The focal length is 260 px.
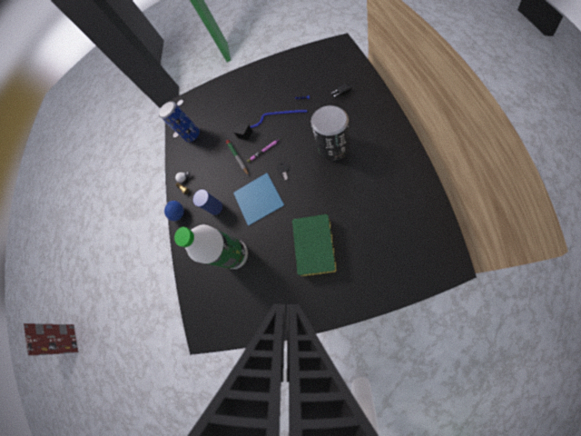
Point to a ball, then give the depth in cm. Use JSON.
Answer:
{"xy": [173, 211], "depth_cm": 57.7}

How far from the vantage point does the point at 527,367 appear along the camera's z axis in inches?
31.90

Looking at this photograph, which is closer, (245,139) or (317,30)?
(245,139)

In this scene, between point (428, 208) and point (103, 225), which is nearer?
point (428, 208)

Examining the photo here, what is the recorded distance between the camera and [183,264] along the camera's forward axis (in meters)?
0.58

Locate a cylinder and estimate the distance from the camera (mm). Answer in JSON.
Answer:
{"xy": [207, 202], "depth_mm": 536}

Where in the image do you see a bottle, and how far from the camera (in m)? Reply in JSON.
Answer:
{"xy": [211, 246], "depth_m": 0.417}

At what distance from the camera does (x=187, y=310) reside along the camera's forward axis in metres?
0.55

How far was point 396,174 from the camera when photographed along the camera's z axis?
0.53 m

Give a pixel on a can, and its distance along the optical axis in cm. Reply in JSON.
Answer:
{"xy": [331, 132], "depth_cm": 46.4}

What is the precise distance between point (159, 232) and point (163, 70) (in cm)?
126.9

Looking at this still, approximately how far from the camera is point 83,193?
1858mm

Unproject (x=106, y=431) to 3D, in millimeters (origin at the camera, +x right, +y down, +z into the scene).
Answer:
(-1496, 1754, 1201)

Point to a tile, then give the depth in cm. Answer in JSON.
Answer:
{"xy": [258, 199], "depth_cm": 58.1}

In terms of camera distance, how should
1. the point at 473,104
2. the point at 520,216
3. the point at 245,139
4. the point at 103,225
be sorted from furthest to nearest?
the point at 103,225
the point at 245,139
the point at 473,104
the point at 520,216

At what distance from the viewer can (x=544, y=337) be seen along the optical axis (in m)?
0.83

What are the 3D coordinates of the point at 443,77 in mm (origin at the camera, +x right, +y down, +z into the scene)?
(333, -304, 436)

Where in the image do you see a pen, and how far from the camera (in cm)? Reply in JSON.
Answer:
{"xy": [263, 150], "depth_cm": 60.8}

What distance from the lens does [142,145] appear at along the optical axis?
1781 mm

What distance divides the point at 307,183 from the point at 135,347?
1603mm

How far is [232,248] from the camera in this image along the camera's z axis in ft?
1.58

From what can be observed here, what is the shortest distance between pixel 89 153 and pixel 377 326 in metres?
2.85

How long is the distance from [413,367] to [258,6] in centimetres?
319.5
